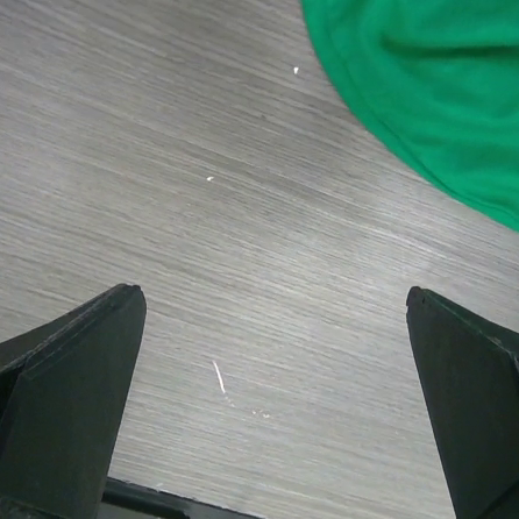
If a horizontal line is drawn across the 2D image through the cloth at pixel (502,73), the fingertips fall below it.
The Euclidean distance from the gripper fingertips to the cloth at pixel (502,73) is 7 inches.
